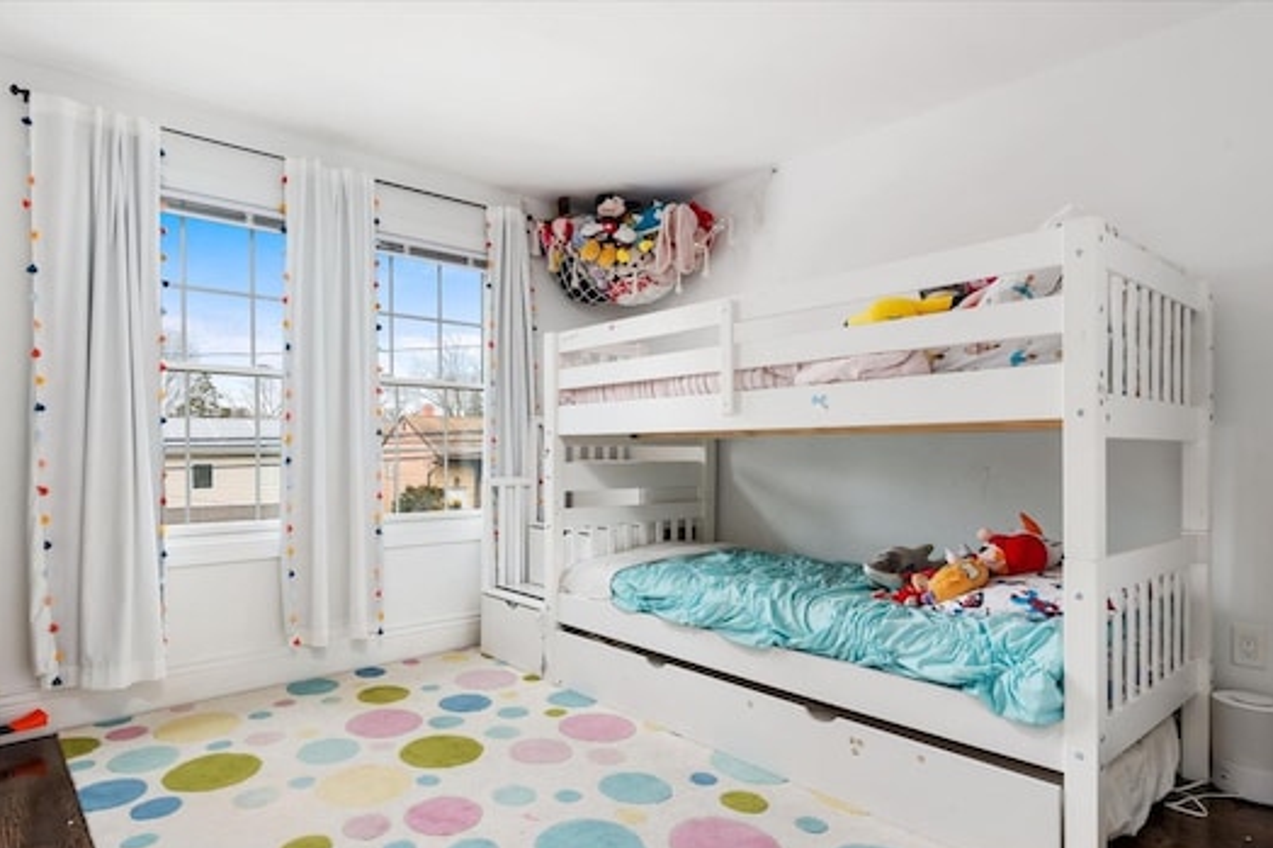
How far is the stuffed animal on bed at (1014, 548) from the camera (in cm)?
231.6
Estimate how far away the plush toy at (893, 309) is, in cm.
212.1
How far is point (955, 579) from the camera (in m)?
2.171
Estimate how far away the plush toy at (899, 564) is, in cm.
251.6
